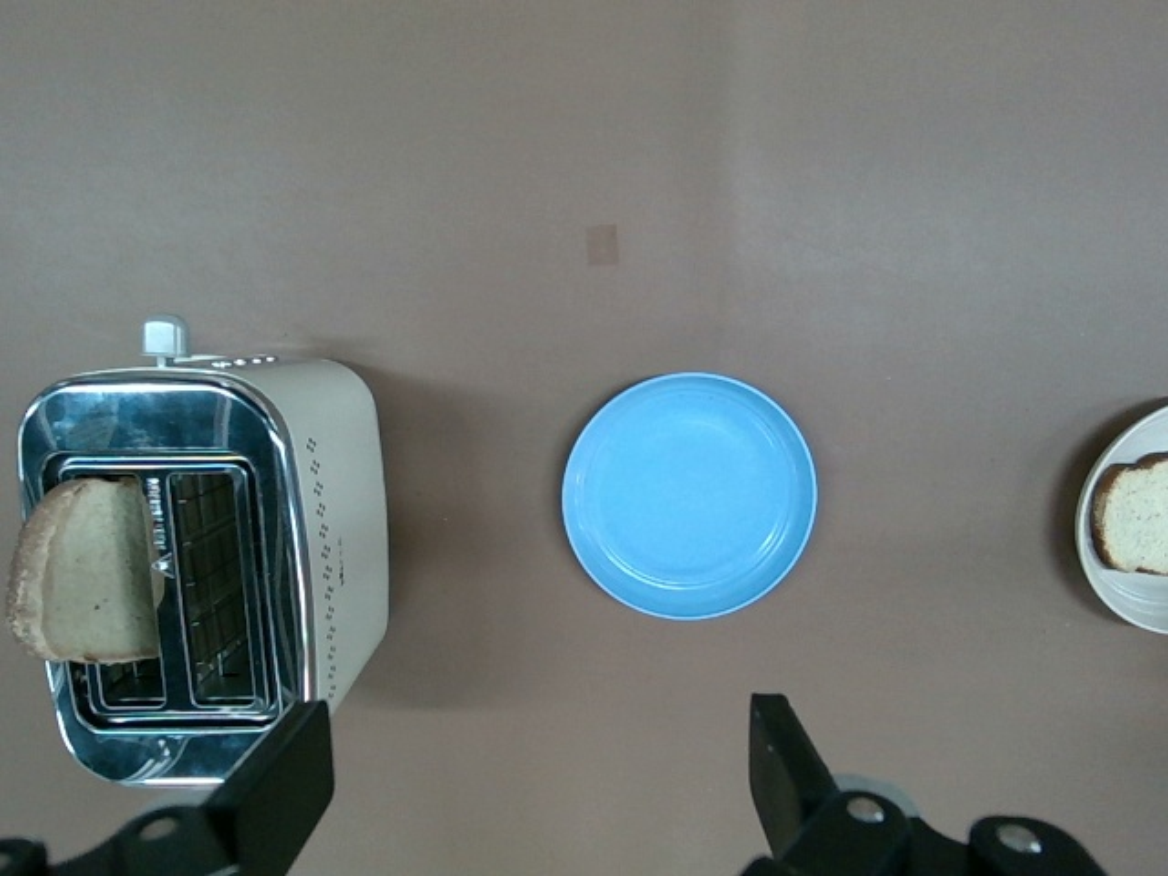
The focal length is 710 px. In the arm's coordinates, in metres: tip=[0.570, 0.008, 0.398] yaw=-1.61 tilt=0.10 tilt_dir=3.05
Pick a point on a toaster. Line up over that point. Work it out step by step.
Toaster: at (252, 451)
Going straight down, the gripper lands at: (579, 429)
Gap right in the image ≈ -0.172 m
Gap up in the image ≈ 0.020 m (measured parallel to the ground, though from here the point appears below the landing spot)
Image right, in the arm's axes = (cos(yaw), sin(yaw)) = (cos(-1.61), sin(-1.61)) = (-0.039, -0.999)
Image up, in the arm's axes = (-sin(yaw), cos(yaw)) = (0.999, -0.039)
Move = gap right × image right + gap up × image up = -0.172 × (-0.039, -0.999) + 0.020 × (0.999, -0.039) = (0.027, 0.171) m
New position = tip + move = (0.570, 0.008) + (0.027, 0.171) = (0.597, 0.179) m
Length of the move = √(0.027² + 0.171²) = 0.173 m
Lined up already (within 0.02 m)? 0.173 ≥ 0.02, so no
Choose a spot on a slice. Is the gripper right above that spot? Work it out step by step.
Slice: at (79, 575)
Going straight down, the gripper lands at: (579, 429)
Gap right in the image ≈ -0.258 m
Gap up in the image ≈ -0.039 m
Image right, in the arm's axes = (cos(yaw), sin(yaw)) = (cos(-1.61), sin(-1.61)) = (-0.039, -0.999)
Image up, in the arm's axes = (-sin(yaw), cos(yaw)) = (0.999, -0.039)
Move = gap right × image right + gap up × image up = -0.258 × (-0.039, -0.999) + (-0.039) × (0.999, -0.039) = (-0.029, 0.259) m
New position = tip + move = (0.570, 0.008) + (-0.029, 0.259) = (0.541, 0.267) m
Length of the move = √((-0.029)² + 0.259²) = 0.261 m
Lined up (within 0.02 m)? 0.261 ≥ 0.02, so no
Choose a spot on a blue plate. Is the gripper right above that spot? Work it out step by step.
Blue plate: at (690, 469)
Going straight down, the gripper lands at: (579, 429)
Gap right in the image ≈ 0.088 m
Gap up in the image ≈ -0.034 m
Image right, in the arm's axes = (cos(yaw), sin(yaw)) = (cos(-1.61), sin(-1.61)) = (-0.039, -0.999)
Image up, in the arm's axes = (-sin(yaw), cos(yaw)) = (0.999, -0.039)
Move = gap right × image right + gap up × image up = 0.088 × (-0.039, -0.999) + (-0.034) × (0.999, -0.039) = (-0.037, -0.087) m
New position = tip + move = (0.570, 0.008) + (-0.037, -0.087) = (0.533, -0.079) m
Length of the move = √((-0.037)² + (-0.087)²) = 0.095 m
Lined up (within 0.02 m)? 0.095 ≥ 0.02, so no
